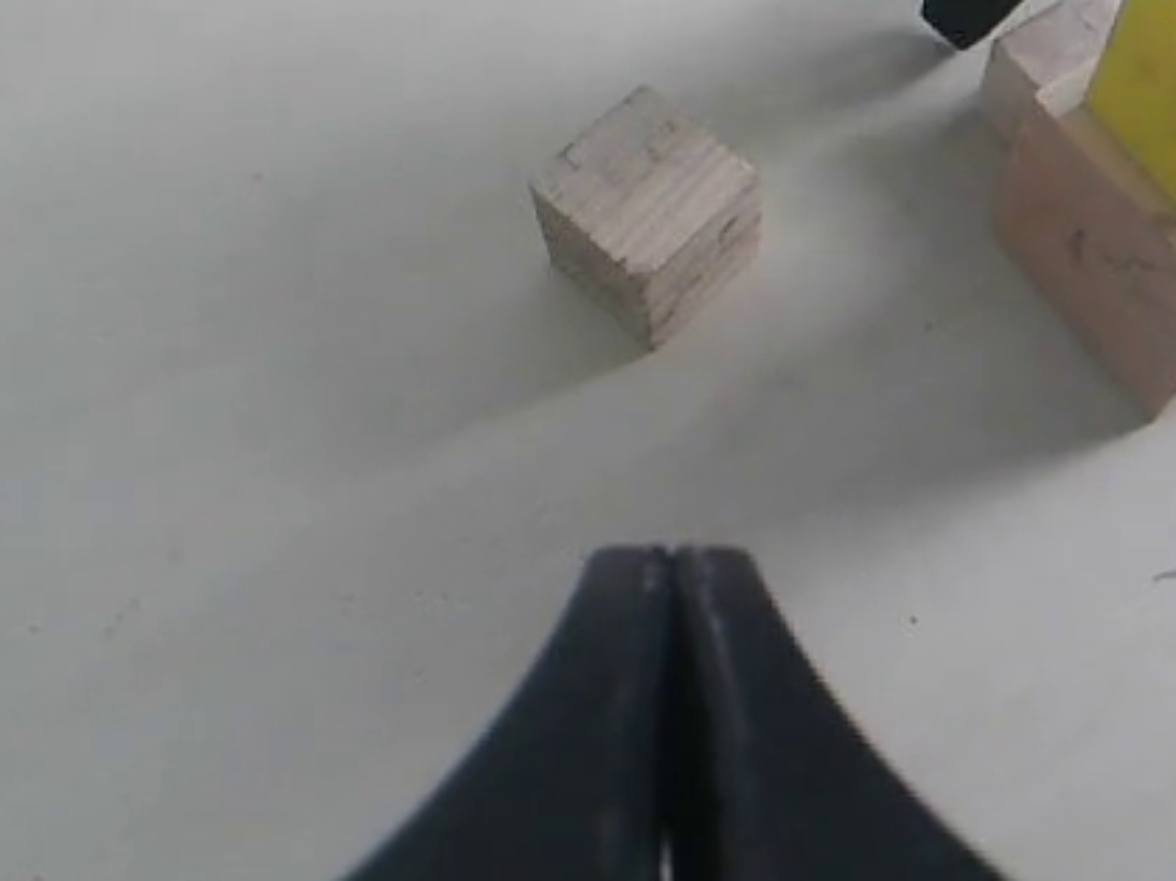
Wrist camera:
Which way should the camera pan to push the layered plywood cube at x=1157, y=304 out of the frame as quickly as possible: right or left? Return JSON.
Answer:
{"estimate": "left"}
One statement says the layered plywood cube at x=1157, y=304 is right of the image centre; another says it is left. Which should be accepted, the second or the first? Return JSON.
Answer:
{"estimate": "the first"}
